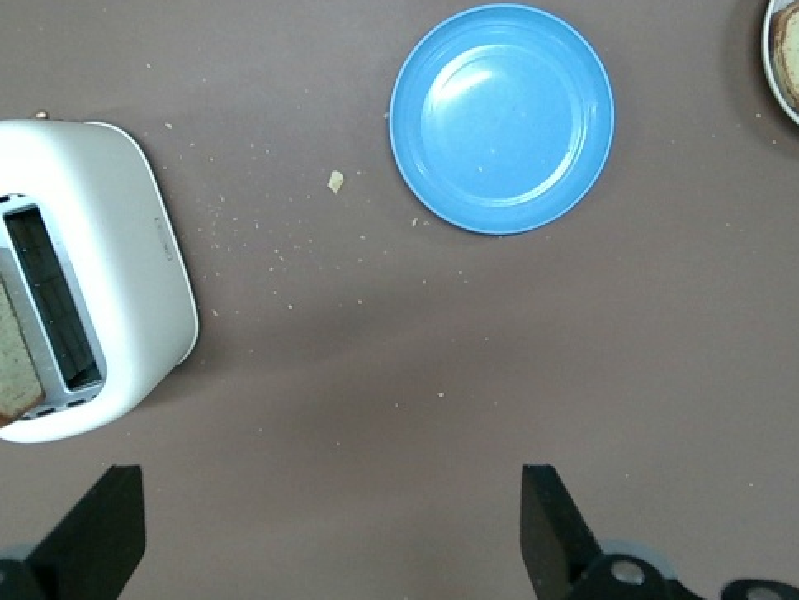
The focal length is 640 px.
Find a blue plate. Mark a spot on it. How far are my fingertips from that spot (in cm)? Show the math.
Where the fingertips would meet: pixel (335, 478), depth ~ 16.4 cm
Blue plate: pixel (504, 113), depth ~ 57.2 cm
Forward = object depth - fingertip depth = 57.2 - 16.4 = 40.8 cm
Right of the fingertips ~ 12.6 cm
Down from the fingertips ~ -17.3 cm
Straight-line distance = sqrt(forward**2 + right**2 + down**2) = sqrt(40.8**2 + 12.6**2 + (-17.3)**2) = 46.1 cm
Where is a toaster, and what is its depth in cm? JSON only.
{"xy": [63, 200], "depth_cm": 42.1}
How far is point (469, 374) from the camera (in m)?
0.610
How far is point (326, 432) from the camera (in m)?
0.614
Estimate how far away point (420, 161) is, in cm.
57.3
